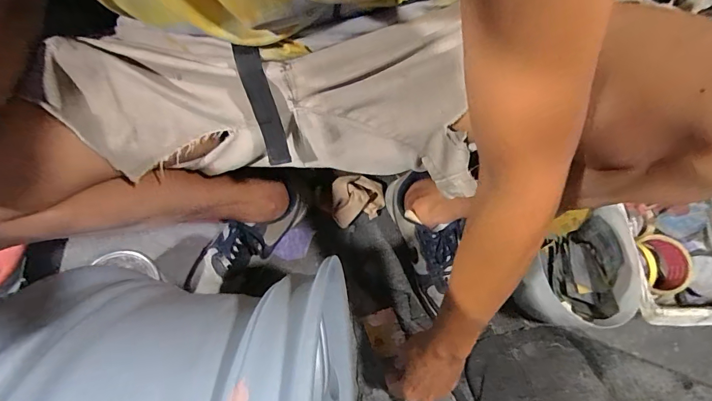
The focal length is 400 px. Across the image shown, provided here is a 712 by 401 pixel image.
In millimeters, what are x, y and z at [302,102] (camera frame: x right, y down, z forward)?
(-54, -99, 399)

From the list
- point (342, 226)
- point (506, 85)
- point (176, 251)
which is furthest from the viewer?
point (176, 251)

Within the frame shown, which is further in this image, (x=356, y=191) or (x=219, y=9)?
(x=356, y=191)

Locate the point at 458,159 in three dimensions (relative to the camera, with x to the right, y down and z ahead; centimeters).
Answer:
(11.1, -4.4, 42.8)

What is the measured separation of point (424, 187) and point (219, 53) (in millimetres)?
332

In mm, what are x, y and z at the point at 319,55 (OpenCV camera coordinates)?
(-34, -134, 366)

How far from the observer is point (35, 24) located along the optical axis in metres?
0.370

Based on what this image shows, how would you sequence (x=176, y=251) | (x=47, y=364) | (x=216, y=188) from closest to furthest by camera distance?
(x=47, y=364) < (x=216, y=188) < (x=176, y=251)

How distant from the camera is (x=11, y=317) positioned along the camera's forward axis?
28.8cm

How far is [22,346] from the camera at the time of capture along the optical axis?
27.4cm

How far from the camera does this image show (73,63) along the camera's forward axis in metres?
0.361

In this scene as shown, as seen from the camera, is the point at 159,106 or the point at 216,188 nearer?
the point at 159,106

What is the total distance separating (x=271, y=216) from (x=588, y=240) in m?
0.474

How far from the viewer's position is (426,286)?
1.948ft

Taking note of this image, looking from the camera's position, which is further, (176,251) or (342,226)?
(176,251)

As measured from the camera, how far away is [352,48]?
1.198ft

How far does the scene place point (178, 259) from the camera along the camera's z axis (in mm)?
745

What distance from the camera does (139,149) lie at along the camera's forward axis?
15.74 inches

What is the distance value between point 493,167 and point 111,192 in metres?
0.376

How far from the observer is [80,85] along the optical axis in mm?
365

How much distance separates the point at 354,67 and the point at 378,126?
67 mm

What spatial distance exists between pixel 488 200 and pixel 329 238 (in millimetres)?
393

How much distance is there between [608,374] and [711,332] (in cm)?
17.0
